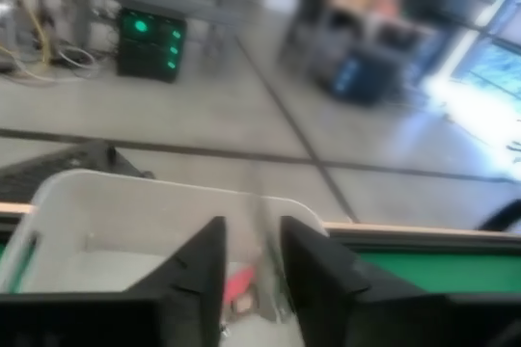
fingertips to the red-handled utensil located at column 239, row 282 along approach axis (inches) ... 4.6
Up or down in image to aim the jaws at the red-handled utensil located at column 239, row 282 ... down
